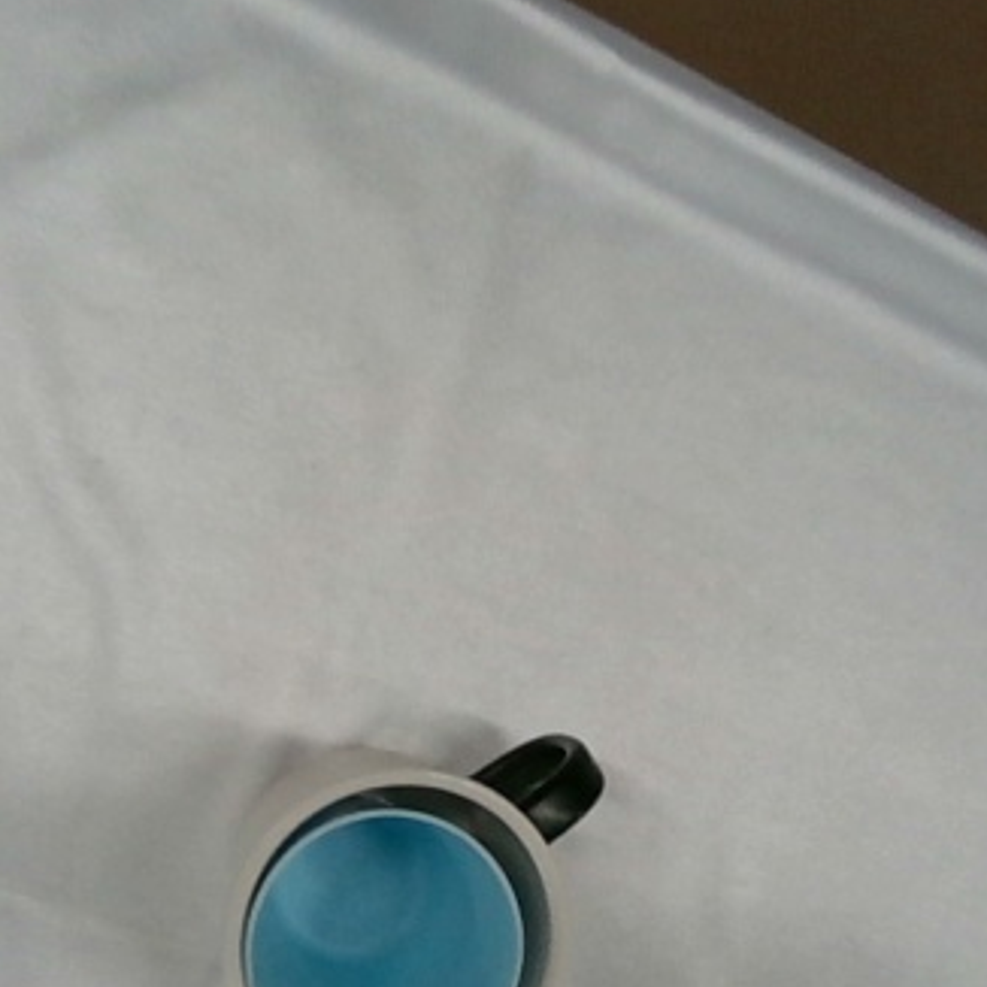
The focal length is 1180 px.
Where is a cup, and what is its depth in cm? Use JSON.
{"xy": [389, 918], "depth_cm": 35.6}
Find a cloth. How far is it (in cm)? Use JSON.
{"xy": [80, 364], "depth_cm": 36.5}
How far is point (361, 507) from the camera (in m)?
0.38
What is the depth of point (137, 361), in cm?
36.9
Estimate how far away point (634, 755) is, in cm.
40.5
